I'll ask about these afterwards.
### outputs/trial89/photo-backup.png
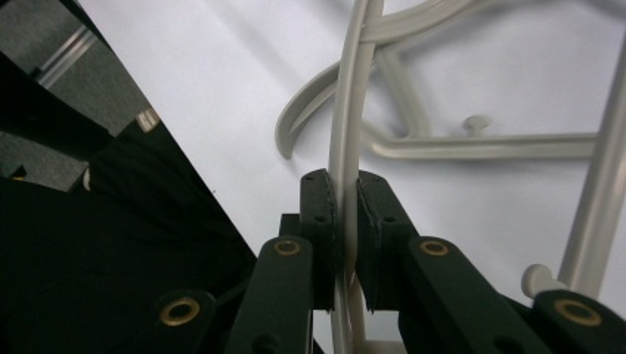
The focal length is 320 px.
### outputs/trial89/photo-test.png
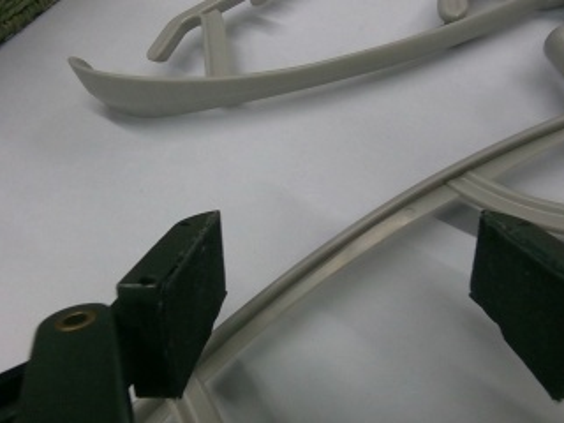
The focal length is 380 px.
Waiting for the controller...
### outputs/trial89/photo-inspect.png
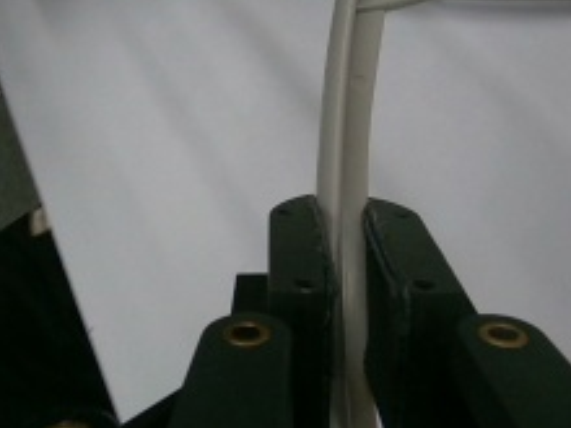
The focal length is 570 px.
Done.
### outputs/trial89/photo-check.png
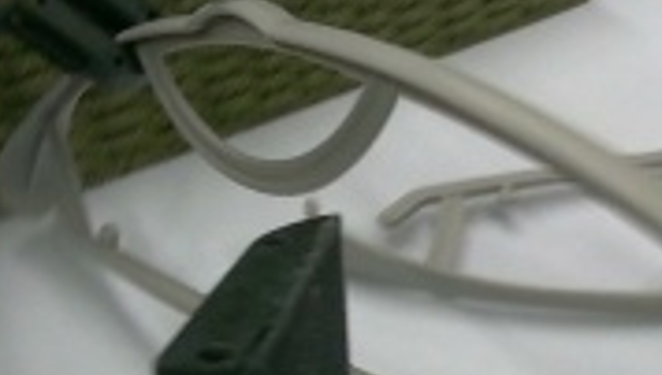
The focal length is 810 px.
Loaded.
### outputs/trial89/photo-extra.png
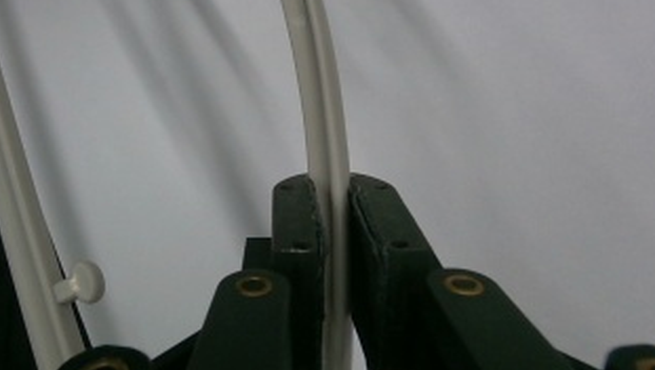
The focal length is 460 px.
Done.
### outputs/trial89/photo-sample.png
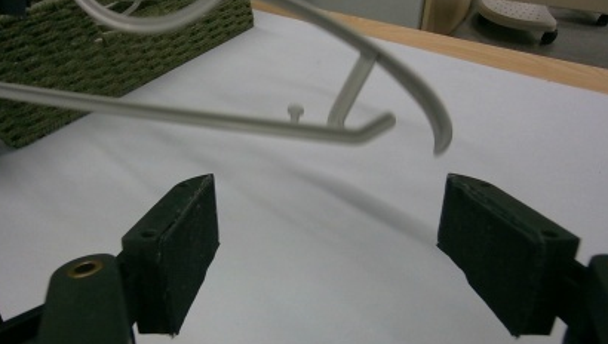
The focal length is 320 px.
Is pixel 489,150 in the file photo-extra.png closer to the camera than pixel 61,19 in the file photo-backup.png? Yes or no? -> yes
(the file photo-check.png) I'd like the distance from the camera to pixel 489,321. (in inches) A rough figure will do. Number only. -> 13
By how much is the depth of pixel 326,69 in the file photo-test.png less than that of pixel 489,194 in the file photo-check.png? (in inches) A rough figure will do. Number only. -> 8
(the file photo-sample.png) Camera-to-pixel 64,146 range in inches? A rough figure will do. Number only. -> 14
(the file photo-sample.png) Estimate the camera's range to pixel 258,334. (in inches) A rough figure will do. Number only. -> 8
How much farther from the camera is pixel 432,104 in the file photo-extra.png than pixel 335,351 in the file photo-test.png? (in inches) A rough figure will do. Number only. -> 4
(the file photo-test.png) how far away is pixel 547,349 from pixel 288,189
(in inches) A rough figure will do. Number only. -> 4
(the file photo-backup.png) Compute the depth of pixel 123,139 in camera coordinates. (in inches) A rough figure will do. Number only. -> 12
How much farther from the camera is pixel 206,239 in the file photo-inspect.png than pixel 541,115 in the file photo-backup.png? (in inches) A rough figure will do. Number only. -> 4
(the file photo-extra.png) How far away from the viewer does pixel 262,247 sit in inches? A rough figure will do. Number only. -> 3
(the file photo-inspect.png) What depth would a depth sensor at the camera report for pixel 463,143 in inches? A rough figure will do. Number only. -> 9
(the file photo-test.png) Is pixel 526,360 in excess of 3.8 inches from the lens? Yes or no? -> no
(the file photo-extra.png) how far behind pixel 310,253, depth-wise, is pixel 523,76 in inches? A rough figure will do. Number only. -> 5
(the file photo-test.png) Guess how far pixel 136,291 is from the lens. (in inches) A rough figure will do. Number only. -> 3
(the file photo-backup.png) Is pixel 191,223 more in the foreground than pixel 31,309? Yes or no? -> no
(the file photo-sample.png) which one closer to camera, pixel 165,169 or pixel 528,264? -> pixel 528,264
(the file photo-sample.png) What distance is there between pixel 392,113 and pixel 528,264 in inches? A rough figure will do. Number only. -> 11
